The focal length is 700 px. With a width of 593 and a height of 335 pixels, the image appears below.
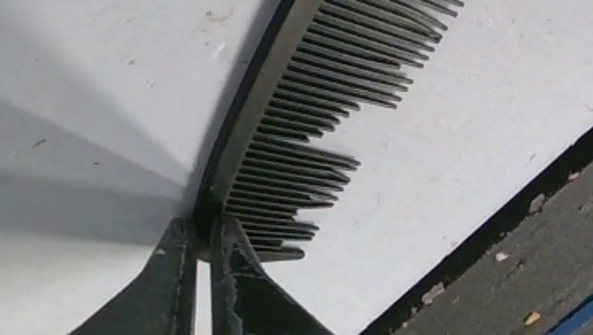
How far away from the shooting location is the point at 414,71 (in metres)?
0.145

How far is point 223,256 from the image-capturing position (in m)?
0.114

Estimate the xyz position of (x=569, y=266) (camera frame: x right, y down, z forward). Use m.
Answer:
(0.078, 0.029, 0.213)

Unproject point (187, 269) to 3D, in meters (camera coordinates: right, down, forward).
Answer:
(-0.018, 0.016, 0.110)

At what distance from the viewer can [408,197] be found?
17.0cm

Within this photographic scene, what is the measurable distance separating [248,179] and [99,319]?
63 mm

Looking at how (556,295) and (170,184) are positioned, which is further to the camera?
(556,295)

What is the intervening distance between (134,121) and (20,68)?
2.4cm

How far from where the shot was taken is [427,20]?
13.7cm

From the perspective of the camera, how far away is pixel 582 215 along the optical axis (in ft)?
0.649

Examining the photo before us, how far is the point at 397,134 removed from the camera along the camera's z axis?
15.5cm

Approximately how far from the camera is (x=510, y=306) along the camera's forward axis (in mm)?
216

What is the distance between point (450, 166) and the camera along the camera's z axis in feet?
0.552

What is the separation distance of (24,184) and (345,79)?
6.5cm

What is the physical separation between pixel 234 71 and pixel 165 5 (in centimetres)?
2.0

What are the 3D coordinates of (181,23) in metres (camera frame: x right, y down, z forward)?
(-0.020, -0.025, 0.118)

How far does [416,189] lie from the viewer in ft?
0.555

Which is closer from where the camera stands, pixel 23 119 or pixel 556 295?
pixel 23 119

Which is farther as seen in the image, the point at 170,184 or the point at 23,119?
the point at 170,184

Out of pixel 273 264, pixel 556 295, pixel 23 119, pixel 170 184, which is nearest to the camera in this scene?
pixel 23 119

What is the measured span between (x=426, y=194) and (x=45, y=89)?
0.311 feet

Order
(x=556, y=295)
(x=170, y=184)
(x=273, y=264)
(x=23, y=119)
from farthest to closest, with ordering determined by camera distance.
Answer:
(x=556, y=295)
(x=273, y=264)
(x=170, y=184)
(x=23, y=119)

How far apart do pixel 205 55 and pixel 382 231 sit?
73 mm
